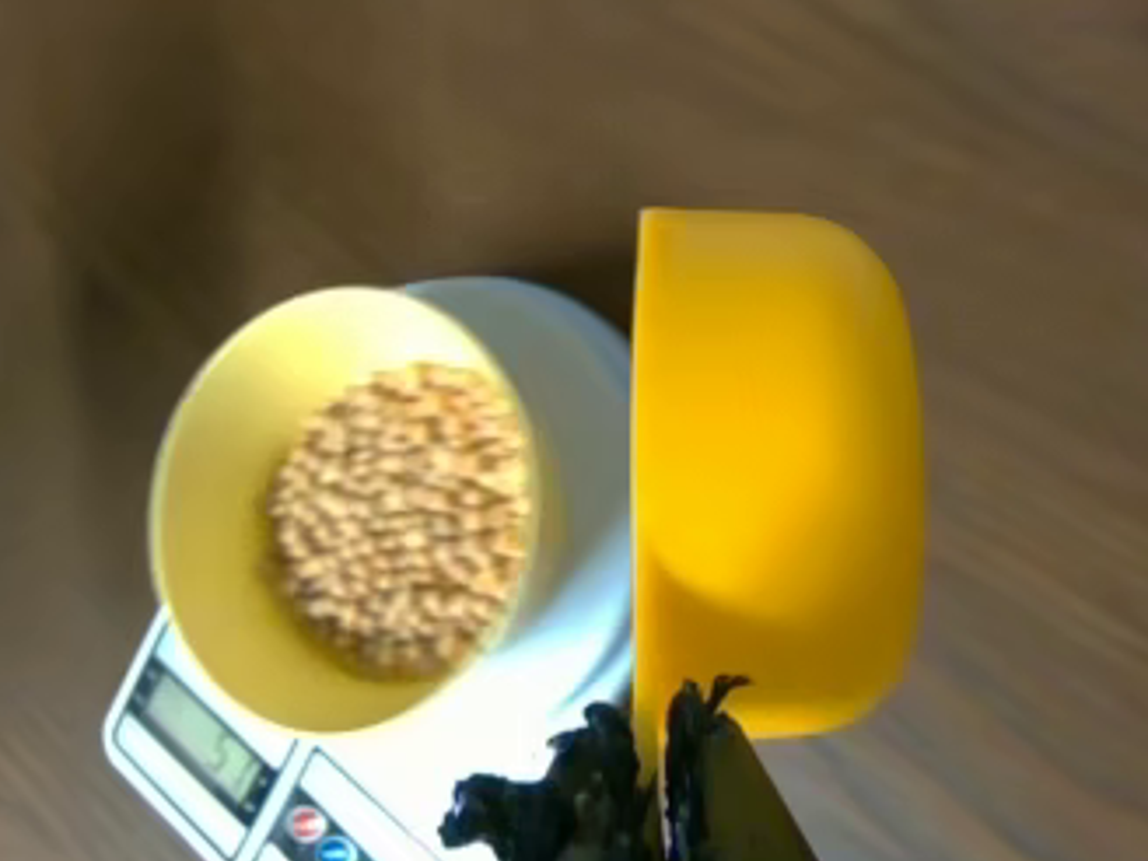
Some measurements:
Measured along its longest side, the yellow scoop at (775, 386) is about 56 mm.
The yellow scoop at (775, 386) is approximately 30 mm in width.
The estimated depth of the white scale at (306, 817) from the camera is 361 mm.
